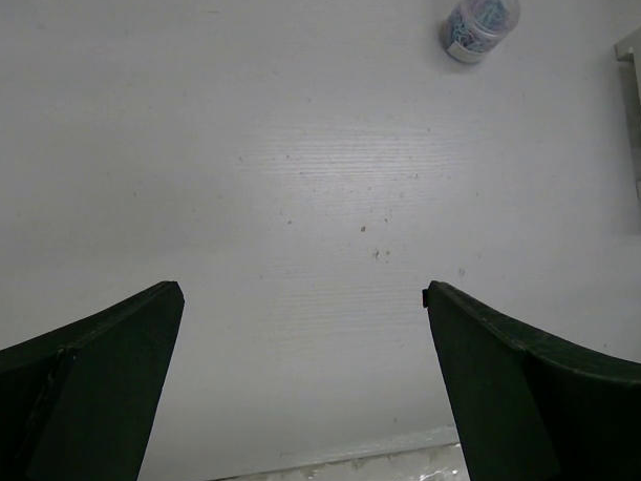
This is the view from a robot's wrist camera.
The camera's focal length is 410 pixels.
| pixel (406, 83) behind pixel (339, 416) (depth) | 2.3 inches |
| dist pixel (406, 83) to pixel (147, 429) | 15.6 inches |
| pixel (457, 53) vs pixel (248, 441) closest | pixel (248, 441) |
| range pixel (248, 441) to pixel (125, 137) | 11.2 inches |
